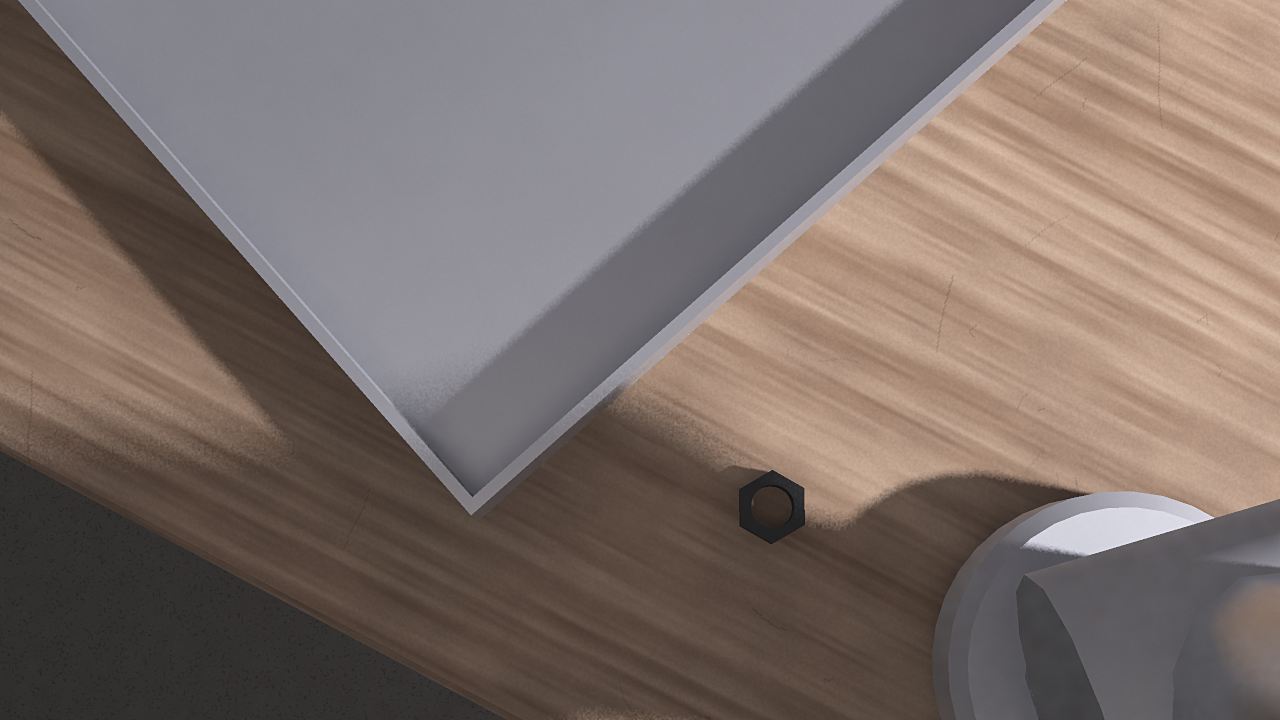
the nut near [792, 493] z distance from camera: 520mm
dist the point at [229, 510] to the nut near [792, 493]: 143mm
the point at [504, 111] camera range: 536mm
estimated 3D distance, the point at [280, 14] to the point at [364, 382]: 106mm
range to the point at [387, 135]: 536mm
